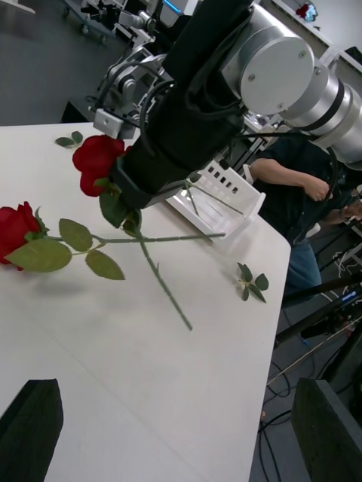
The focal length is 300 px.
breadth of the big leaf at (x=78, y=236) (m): 0.036
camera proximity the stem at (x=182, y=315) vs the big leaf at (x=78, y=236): big leaf
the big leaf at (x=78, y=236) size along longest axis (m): 0.057
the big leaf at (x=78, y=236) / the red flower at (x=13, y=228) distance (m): 0.084
